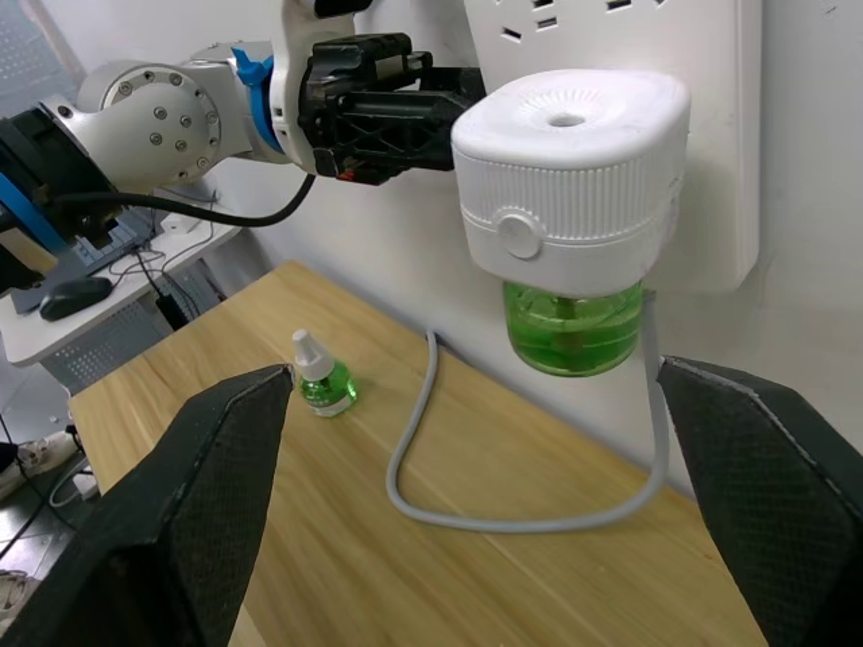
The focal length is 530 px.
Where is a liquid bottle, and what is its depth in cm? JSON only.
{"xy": [328, 390], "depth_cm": 43.2}
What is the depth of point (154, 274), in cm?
83.7
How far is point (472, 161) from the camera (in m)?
0.13
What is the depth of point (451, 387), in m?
0.43
